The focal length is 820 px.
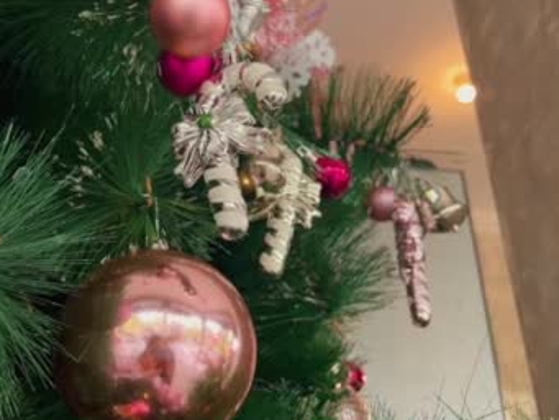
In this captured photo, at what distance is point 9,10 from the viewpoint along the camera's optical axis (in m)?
0.42

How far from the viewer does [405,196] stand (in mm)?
627

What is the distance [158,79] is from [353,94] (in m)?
0.25

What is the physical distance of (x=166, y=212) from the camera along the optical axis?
42cm

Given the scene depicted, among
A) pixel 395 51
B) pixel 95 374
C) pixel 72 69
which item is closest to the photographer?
pixel 95 374

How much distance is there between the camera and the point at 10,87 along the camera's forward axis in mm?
469

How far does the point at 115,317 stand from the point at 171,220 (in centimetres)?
10

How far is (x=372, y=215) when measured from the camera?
61 centimetres

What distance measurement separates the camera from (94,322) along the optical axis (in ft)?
1.10

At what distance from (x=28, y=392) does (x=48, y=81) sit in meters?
0.16

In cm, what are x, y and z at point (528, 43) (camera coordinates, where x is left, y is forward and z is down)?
(-19, 64, -13)

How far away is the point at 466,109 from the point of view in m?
1.39

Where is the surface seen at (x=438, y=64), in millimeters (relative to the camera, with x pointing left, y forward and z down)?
(-245, 1307, -225)

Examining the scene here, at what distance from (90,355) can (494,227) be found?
48.9 inches

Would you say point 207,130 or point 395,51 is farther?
point 395,51

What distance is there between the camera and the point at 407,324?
134cm

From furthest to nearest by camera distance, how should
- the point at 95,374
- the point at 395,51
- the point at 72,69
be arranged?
the point at 395,51 > the point at 72,69 > the point at 95,374

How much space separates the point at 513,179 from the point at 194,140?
360 millimetres

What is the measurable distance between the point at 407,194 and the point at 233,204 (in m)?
0.30

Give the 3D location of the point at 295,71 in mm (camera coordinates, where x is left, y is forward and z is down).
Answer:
(-11, 551, -92)

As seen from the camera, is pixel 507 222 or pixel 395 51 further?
pixel 395 51

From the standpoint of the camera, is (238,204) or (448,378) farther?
(448,378)

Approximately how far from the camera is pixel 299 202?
43 centimetres
